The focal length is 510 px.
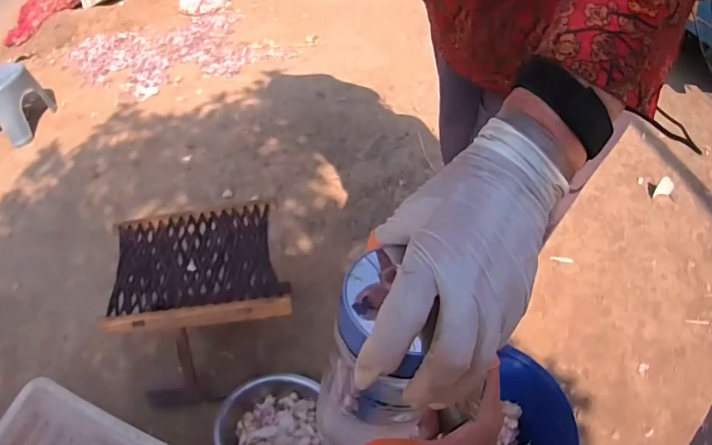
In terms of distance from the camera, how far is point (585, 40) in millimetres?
243

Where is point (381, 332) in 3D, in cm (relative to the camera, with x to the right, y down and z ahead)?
(1.2, 5.0, 22.9)

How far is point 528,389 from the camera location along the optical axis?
0.66 m

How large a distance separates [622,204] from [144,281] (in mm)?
1362

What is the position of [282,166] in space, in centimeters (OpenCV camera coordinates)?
(-22.5, -17.5, 156.0)

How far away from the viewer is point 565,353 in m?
1.08

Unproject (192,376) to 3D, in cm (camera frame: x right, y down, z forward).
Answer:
(-33.0, 31.6, 97.1)

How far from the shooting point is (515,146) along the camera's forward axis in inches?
10.30

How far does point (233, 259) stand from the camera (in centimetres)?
89.1

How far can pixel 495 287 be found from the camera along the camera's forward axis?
0.24m

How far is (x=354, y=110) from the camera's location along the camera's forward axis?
182.9 cm

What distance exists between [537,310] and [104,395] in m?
1.05

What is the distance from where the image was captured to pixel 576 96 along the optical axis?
258 mm

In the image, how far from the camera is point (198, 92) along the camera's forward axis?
75.05 inches
